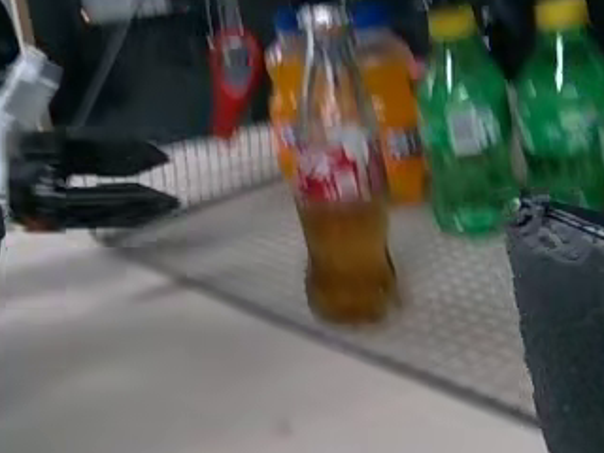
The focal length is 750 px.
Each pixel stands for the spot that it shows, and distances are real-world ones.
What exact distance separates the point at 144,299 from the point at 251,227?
4.96 inches

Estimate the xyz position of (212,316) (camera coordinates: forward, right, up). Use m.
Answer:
(0.457, -0.055, -0.054)

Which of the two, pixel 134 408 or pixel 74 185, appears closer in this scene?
pixel 134 408

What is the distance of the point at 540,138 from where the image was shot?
1.520 feet

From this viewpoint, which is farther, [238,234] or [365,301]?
[238,234]

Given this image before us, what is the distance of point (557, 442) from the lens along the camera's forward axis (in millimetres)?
94

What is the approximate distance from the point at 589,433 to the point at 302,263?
16.85 inches

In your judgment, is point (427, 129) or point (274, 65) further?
point (274, 65)

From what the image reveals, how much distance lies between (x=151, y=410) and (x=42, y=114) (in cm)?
20.0

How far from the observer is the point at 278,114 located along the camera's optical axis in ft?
2.086

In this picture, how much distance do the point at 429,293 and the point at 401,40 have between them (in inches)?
8.61

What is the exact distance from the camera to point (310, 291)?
1.412ft

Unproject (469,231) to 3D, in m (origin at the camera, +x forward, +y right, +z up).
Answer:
(0.518, 0.109, -0.001)

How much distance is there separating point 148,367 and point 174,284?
10.3cm

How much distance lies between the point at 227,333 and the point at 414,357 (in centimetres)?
10.9

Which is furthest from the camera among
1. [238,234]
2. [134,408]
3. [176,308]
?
[238,234]

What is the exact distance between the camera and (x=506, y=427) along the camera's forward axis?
1.098 feet

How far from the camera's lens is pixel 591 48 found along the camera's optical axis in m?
0.456

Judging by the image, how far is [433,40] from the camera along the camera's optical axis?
496mm

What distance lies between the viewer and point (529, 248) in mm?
99

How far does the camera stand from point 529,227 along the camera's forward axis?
98 mm

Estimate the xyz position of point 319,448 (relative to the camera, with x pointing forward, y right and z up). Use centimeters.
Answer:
(33.2, 0.6, -9.4)

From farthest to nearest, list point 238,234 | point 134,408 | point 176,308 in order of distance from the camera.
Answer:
point 238,234 → point 176,308 → point 134,408
